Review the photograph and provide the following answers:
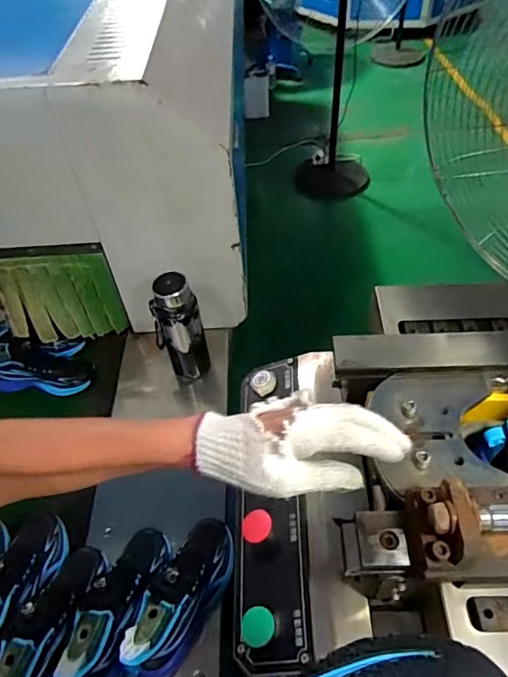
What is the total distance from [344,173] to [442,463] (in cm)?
245.5

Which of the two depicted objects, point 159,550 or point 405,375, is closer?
point 405,375

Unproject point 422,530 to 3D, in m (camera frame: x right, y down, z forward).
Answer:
(0.152, 0.174, 0.439)

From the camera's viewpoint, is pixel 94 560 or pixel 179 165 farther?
pixel 179 165

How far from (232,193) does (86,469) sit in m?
0.62

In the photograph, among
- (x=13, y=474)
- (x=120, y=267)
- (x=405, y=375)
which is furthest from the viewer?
(x=120, y=267)

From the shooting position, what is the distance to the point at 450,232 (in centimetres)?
253.9

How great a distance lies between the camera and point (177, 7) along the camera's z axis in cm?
137.3

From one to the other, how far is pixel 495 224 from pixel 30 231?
943 millimetres

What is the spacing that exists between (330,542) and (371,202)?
2.37 m

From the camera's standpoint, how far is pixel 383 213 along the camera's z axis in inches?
104.50

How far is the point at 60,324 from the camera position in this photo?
1117mm

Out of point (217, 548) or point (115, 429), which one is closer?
point (115, 429)

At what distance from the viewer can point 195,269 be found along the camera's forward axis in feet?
3.41

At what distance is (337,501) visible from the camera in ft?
1.97

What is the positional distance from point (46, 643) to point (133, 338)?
25.21 inches

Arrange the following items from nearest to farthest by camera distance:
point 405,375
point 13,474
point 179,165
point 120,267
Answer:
point 13,474 < point 405,375 < point 179,165 < point 120,267

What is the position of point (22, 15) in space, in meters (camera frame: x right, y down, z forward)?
(-0.725, -1.009, 1.594)

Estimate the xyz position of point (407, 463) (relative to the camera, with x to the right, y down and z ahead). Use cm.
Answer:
(16.9, 13.7, 53.7)

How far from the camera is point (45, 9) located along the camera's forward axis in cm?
158.0

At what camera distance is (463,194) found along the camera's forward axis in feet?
3.38

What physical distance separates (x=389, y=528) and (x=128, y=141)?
0.72m

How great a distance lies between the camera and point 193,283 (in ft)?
3.50
